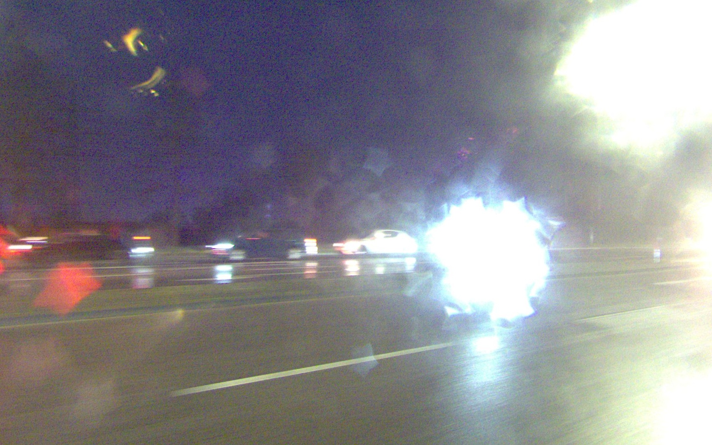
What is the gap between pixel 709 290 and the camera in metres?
10.1

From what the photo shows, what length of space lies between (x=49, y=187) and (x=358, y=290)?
87.1 feet

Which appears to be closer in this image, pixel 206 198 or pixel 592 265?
pixel 592 265

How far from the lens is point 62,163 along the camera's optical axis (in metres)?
27.1

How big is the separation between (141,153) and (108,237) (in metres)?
15.8

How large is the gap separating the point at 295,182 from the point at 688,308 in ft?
89.0

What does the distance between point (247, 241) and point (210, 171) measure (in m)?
15.1

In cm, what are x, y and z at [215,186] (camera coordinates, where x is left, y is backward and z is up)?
(988, -2845, 241)

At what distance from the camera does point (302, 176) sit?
33466 mm

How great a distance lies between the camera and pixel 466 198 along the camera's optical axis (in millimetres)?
45403

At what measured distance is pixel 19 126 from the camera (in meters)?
26.3

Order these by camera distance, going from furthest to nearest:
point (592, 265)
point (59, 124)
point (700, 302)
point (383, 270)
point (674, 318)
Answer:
1. point (59, 124)
2. point (592, 265)
3. point (383, 270)
4. point (700, 302)
5. point (674, 318)

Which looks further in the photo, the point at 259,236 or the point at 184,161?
the point at 184,161

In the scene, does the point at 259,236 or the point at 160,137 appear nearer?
the point at 259,236

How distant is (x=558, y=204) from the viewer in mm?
50206

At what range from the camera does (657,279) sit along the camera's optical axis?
11989mm

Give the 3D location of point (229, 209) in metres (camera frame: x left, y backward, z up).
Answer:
(10.88, -34.91, 1.03)

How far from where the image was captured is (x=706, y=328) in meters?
6.26

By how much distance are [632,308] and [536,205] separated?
47.3 meters

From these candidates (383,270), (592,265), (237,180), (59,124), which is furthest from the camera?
(237,180)

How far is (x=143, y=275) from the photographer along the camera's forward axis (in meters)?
10.5

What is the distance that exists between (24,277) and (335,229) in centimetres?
5044

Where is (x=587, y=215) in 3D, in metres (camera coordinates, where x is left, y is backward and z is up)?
(-24.63, -44.38, 0.72)
